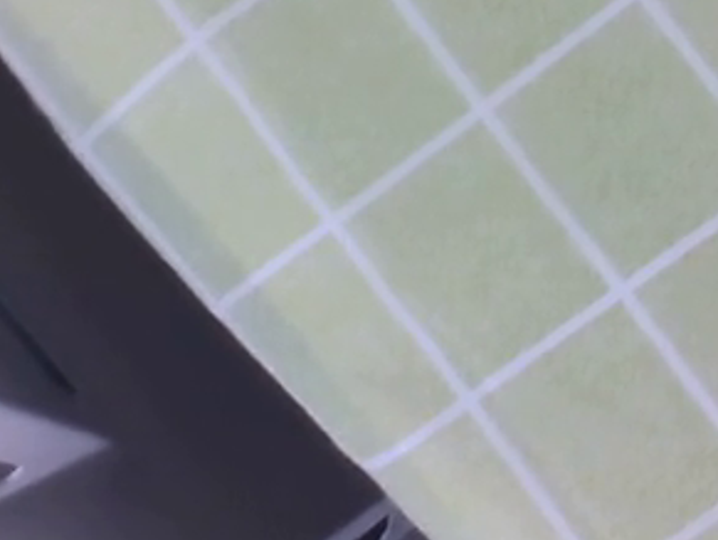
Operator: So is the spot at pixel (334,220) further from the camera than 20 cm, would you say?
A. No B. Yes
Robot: B
